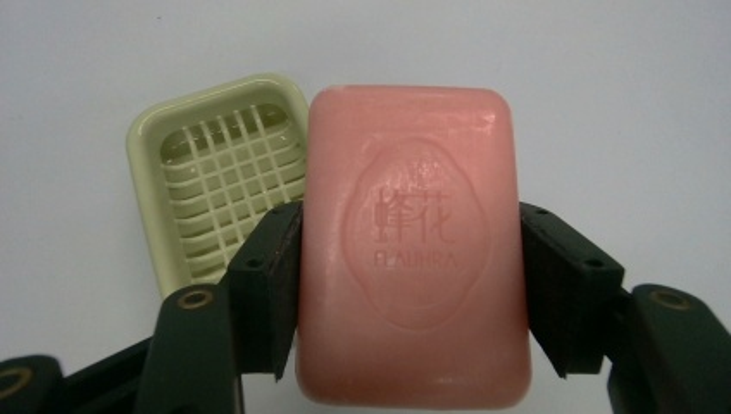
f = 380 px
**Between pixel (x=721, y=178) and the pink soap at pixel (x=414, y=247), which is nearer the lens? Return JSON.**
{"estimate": "pink soap at pixel (x=414, y=247)"}

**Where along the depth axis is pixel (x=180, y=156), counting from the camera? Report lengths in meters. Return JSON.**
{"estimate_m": 0.185}

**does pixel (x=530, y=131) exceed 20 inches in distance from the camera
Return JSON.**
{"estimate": false}

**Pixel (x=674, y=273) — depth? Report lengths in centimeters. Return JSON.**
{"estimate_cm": 19.5}

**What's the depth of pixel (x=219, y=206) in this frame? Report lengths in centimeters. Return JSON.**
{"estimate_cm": 17.8}

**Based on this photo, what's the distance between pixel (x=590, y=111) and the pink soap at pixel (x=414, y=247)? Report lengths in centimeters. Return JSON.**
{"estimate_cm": 20.1}

